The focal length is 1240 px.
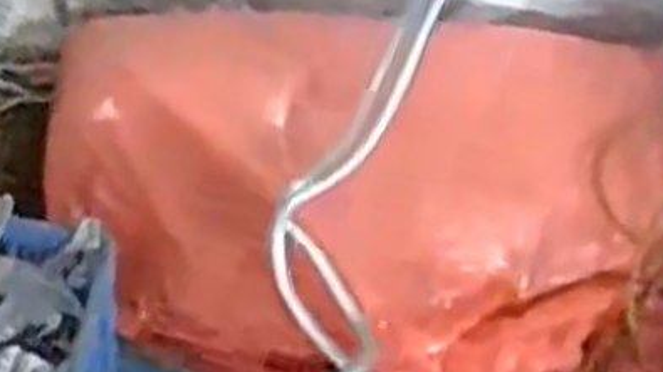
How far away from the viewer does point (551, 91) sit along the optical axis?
1.647 m

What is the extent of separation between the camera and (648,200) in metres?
1.609

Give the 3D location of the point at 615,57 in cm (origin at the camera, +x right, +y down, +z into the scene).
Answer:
(37.4, -16.9, 168.2)

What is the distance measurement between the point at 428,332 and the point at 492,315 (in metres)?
0.087

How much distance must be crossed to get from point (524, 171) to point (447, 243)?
0.138 meters

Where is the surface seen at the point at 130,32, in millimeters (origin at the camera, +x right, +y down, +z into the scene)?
(-252, -192, 1543)

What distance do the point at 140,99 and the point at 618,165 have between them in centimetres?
62.1

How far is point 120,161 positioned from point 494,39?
1.696ft

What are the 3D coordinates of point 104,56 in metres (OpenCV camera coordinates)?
(-0.285, -0.164, 1.549)

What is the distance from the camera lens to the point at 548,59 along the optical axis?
5.425 ft

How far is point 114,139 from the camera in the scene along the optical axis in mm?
1556

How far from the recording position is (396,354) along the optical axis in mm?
1513

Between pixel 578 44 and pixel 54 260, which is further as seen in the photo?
pixel 578 44

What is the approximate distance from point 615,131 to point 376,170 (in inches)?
12.59

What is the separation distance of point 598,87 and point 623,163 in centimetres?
10.7

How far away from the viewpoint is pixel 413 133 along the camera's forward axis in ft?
5.286

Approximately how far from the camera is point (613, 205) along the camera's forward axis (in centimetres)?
161.6

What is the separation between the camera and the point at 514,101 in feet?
5.359

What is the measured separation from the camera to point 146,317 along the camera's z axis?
155.9cm
